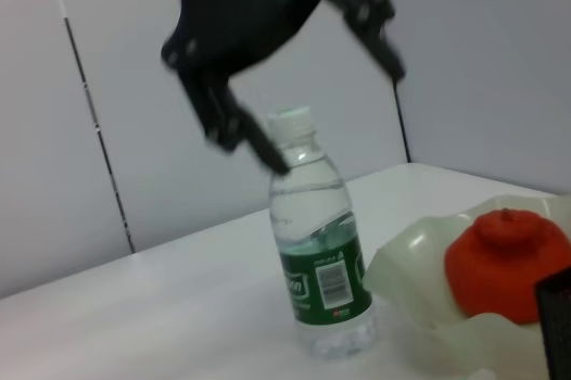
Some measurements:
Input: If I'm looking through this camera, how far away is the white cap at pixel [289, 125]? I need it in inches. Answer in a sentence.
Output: The camera sees the white cap at pixel [289, 125] at a depth of 17.7 inches.
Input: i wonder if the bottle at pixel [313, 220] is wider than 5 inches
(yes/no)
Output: no
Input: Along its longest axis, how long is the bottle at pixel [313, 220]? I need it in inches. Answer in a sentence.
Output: Based on the photo, the length of the bottle at pixel [313, 220] is estimated at 7.0 inches.
